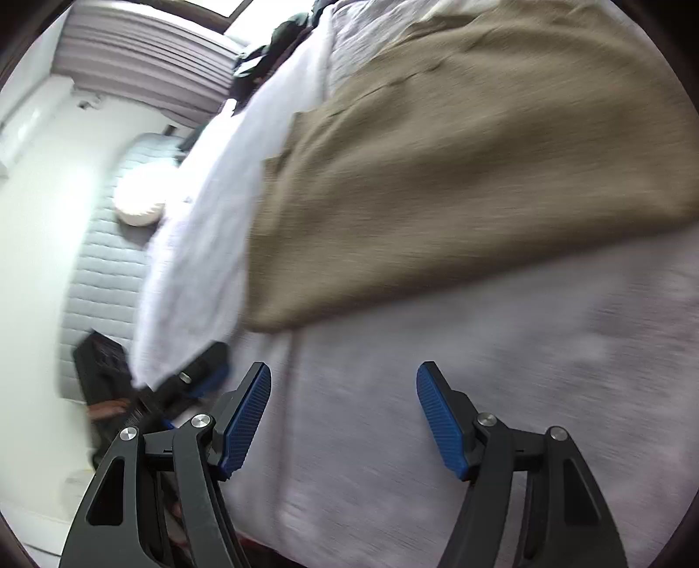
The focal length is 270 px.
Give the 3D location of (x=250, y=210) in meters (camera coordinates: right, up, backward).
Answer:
(-0.125, 0.119, -0.334)

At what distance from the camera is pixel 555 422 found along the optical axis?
7.5cm

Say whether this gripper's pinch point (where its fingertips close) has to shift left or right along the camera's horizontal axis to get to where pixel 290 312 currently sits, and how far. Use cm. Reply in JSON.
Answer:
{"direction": "left", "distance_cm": 4.1}

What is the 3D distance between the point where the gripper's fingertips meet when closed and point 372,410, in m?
0.031

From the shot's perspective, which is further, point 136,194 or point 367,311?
point 136,194

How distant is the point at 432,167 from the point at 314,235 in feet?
0.338

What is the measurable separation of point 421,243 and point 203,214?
458 mm

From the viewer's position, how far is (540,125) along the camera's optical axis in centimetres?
9.2

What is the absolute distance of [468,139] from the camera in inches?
4.80

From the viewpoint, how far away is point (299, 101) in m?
0.337

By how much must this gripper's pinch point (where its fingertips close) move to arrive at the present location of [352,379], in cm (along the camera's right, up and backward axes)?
(0.5, -1.2, -2.5)

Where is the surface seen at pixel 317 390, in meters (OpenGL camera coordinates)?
(-0.017, -0.062, -0.173)

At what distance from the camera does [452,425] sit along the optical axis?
0.074 meters

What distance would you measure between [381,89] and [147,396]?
298 millimetres

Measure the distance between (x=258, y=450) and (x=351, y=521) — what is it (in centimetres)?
10.6

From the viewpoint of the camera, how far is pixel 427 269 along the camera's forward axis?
0.438 feet

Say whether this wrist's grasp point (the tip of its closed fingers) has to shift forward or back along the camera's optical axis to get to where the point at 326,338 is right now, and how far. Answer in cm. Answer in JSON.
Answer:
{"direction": "forward", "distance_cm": 4.8}

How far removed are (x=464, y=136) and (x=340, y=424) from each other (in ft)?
0.613

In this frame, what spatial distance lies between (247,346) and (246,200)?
0.710ft

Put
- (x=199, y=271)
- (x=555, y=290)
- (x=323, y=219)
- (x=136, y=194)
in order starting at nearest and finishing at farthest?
(x=555, y=290), (x=323, y=219), (x=199, y=271), (x=136, y=194)

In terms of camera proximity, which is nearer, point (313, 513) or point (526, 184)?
point (526, 184)

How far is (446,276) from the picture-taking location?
12.6 centimetres

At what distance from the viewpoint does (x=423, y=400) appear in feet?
0.342

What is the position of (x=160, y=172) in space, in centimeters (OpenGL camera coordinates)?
(-95.3, 65.6, -104.9)

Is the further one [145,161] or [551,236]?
[145,161]

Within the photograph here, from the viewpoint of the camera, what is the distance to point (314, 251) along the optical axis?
0.199 m

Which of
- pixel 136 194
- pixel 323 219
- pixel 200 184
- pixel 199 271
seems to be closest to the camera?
pixel 323 219
